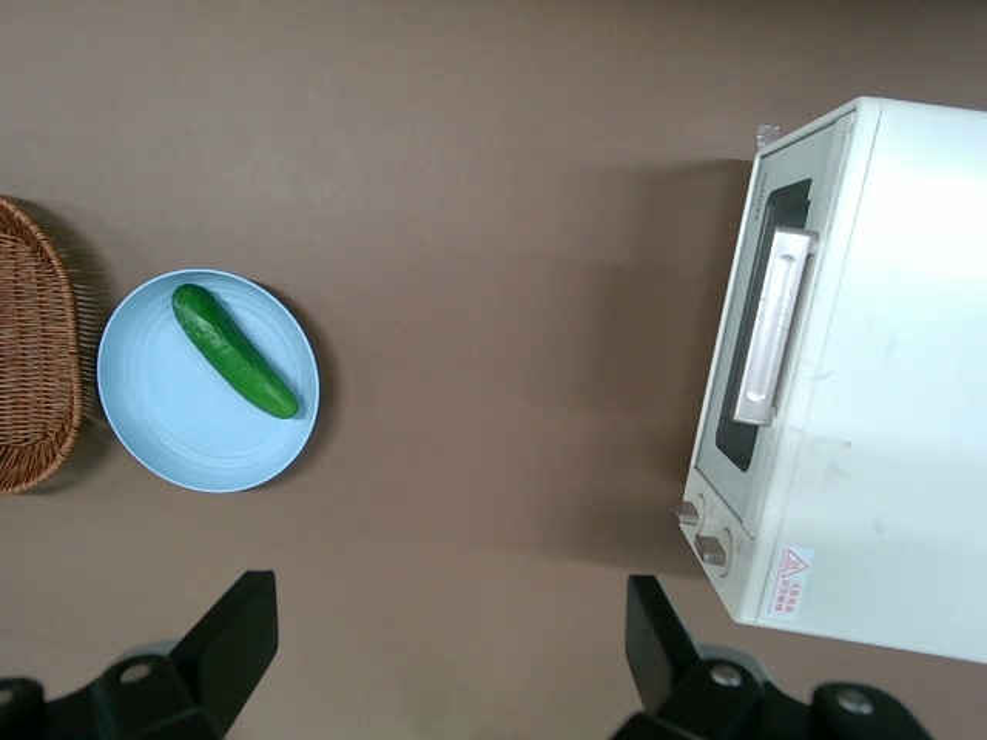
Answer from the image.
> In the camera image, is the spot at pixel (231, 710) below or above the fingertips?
below
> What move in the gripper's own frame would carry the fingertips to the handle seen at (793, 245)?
20.1 centimetres right; 10.5 centimetres up; 25.1 centimetres forward
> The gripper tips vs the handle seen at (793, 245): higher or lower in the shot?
lower
